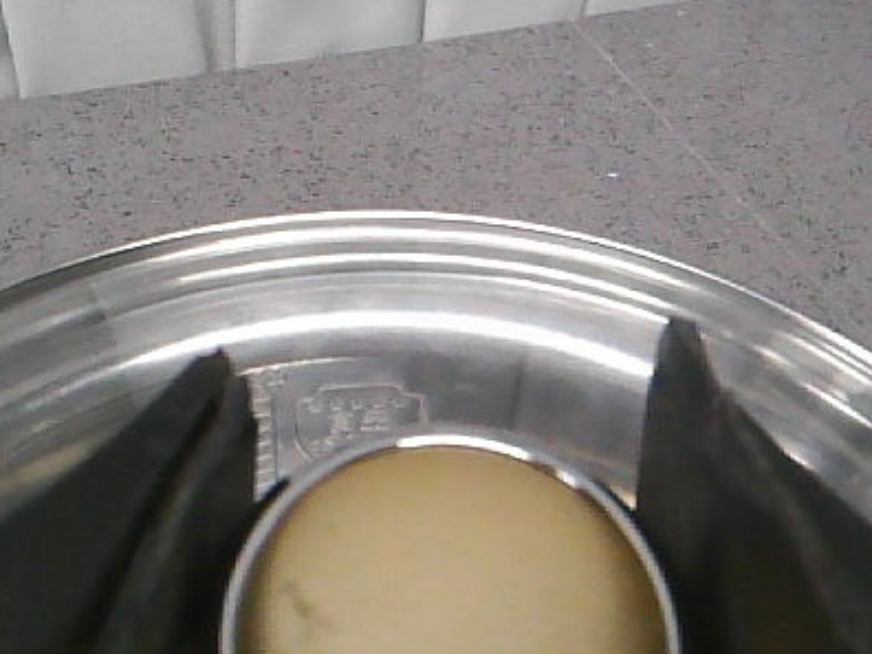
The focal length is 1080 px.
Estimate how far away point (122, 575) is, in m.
0.080
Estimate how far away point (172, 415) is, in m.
0.102
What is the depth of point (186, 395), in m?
0.106
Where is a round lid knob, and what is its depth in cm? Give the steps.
Pixel: (448, 604)
Opposite edges: (223, 605), (674, 605)
Span in the image = 674 - 223 = 451 px
Physical span: about 4.0 cm
Distance from the camera = focal length * physical span / span in the image = 1080 * 4.0 / 451 = 9.6 cm
